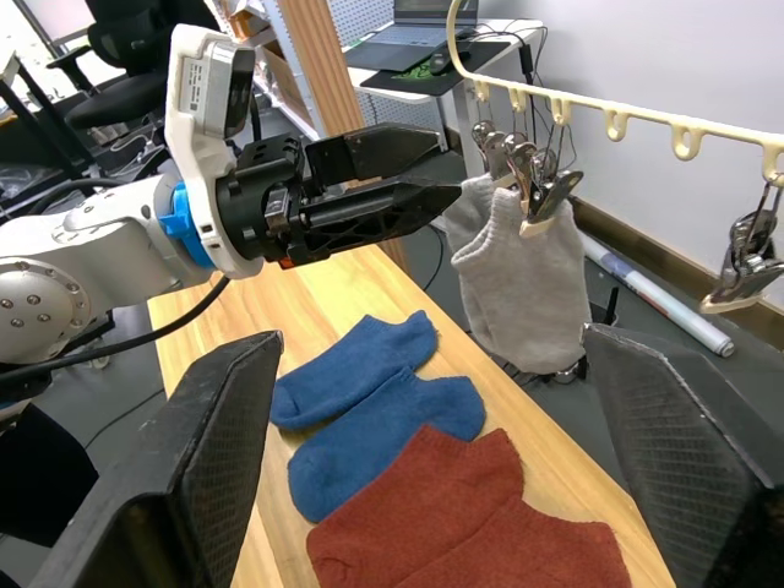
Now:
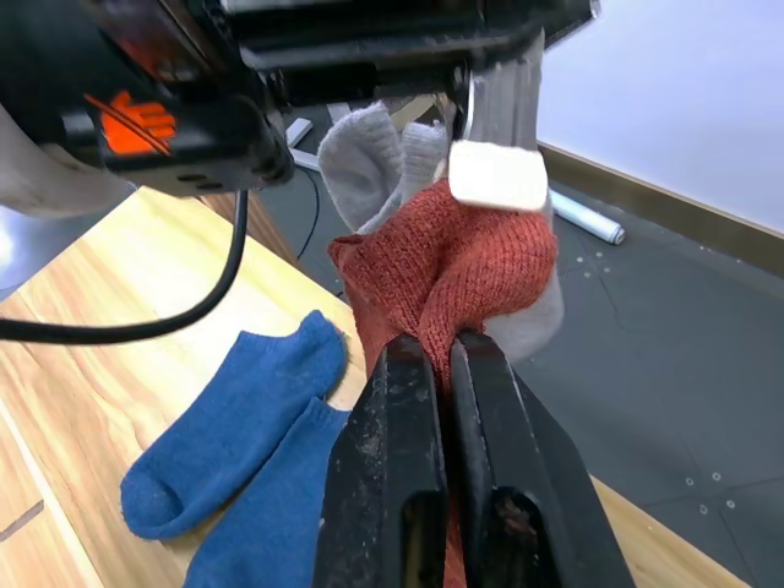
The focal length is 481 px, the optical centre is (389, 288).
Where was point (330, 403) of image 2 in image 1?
[416, 374]
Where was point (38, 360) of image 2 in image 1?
[224, 307]
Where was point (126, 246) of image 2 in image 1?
hidden
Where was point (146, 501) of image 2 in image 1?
[280, 402]
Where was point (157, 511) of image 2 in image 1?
[285, 410]
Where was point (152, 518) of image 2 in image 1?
[281, 413]
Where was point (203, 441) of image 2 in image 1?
[324, 378]
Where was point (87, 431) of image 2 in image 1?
hidden
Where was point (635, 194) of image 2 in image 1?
[754, 312]
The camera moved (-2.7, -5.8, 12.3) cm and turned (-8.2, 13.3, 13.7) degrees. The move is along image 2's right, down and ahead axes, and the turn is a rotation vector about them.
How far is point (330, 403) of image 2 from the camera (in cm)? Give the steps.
Same point in image 1: (416, 374)
Lens distortion: small
Corrected for the turn = (416, 374) rotated by (8.2, -13.3, -13.7) degrees = (316, 310)
Disparity in y = 310 − 403 = -93 px
Pixels from centre = 310 − 288 = 22 px
Depth = (focal length × move down − pixels from centre × move ahead) ÷ disparity = (481 × (-5.8) − 22 × 12.3) ÷ (-93) = (-2789.8 − 270.6) ÷ (-93) = -3060.4 ÷ (-93) = 32.9 cm
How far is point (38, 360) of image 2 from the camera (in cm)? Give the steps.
Same point in image 1: (224, 307)
Lens distortion: small
Corrected for the turn = (224, 307) rotated by (8.2, -13.3, -13.7) degrees = (89, 294)
Disparity in y = 294 − 360 = -66 px
Pixels from centre = 294 − 288 = 6 px
Depth = (focal length × move down − pixels from centre × move ahead) ÷ disparity = (481 × (-5.8) − 6 × 12.3) ÷ (-66) = (-2789.8 − 73.8) ÷ (-66) = -2863.6 ÷ (-66) = 43.4 cm
